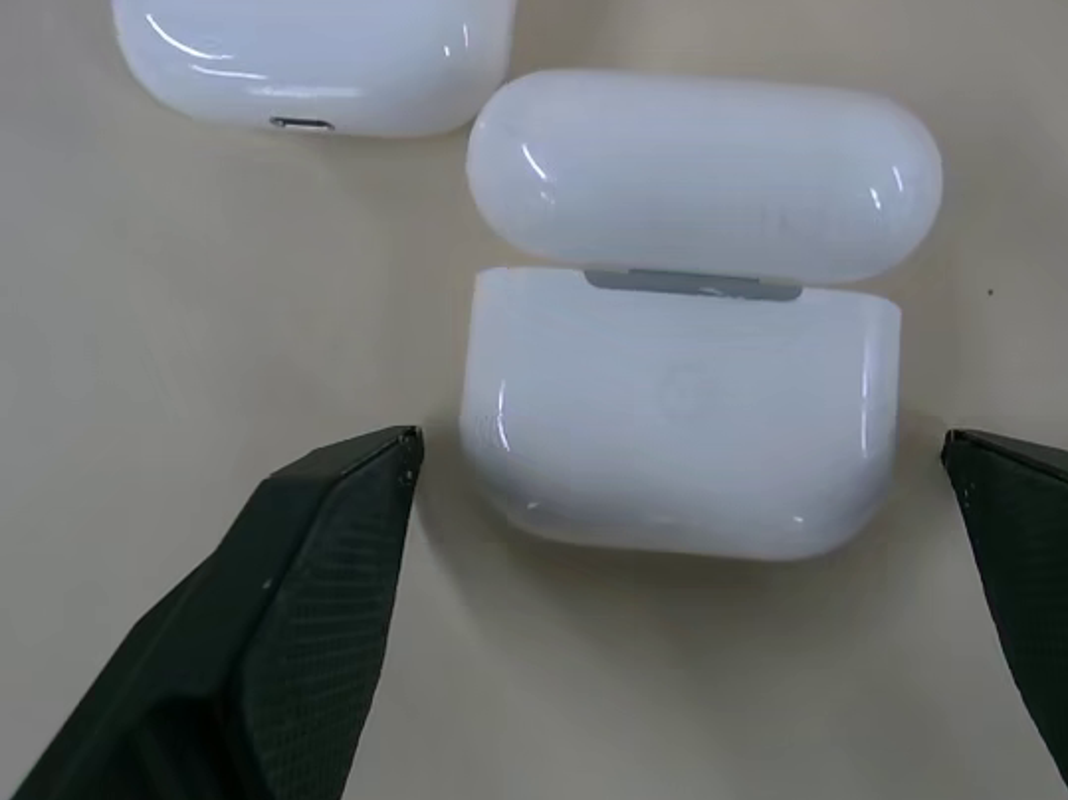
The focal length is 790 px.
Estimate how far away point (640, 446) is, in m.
0.085
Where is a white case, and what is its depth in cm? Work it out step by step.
Location: (310, 18)
Edges: (117, 22), (512, 22)
Size in pixels = 512 - 117 = 395 px
Actual size ≈ 4.6 cm
Distance from the camera = focal length · actual size / size in pixels = 790 · 4.6 / 395 = 9.2 cm
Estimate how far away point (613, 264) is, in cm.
8.3
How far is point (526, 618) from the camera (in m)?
0.097
